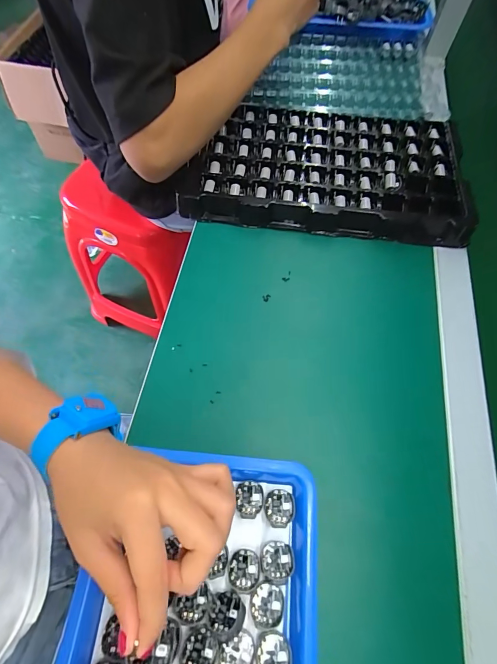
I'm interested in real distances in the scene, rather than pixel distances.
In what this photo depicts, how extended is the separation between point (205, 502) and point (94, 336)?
1.05 m

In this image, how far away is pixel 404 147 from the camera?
49.5 cm

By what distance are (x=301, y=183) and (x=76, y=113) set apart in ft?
1.27

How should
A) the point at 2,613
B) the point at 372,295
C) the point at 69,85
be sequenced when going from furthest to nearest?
the point at 69,85 → the point at 372,295 → the point at 2,613

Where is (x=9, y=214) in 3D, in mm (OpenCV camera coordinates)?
(-870, -427, 1325)

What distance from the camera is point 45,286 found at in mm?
1198

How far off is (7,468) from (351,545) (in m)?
0.33

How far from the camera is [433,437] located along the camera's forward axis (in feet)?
1.20

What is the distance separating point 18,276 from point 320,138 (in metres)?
1.13

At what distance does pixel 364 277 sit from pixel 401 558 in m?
0.28

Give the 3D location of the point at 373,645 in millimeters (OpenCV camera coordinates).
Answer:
(99, 249, 290)

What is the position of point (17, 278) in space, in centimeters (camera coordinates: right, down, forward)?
(-77.2, -18.0, 121.8)

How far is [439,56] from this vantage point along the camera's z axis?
2.072 ft

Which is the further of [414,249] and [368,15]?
[368,15]

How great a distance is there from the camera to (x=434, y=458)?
36.0cm

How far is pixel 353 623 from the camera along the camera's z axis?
298 mm

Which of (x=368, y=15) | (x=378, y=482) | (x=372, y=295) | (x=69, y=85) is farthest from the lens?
(x=368, y=15)

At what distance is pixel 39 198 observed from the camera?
134.1 centimetres

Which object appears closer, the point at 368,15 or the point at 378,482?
the point at 378,482

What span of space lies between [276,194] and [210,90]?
0.13 metres

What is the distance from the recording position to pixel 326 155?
1.612 feet

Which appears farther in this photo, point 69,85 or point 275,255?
point 69,85

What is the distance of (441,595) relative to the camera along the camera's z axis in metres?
0.30
